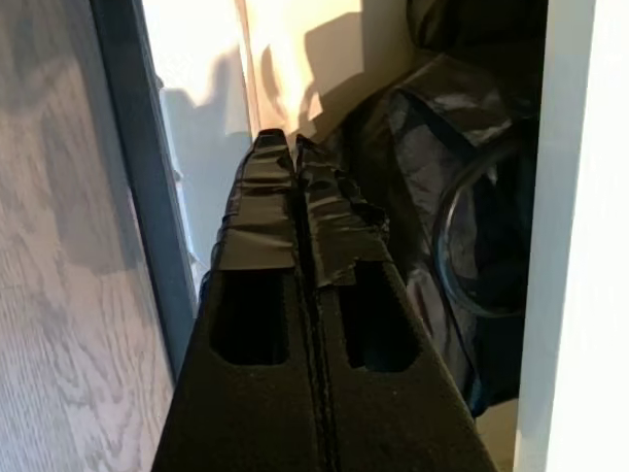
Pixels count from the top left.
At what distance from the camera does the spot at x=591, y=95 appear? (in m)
That's 0.155 m.
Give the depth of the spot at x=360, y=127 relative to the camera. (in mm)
Depth: 247 mm.
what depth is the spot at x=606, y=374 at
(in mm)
Somewhere near 198 mm.
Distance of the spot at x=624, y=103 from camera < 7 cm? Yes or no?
no
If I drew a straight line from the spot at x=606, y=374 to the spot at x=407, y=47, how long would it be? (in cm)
About 13.5 cm.
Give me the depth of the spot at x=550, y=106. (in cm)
Maybe 17.0 cm.
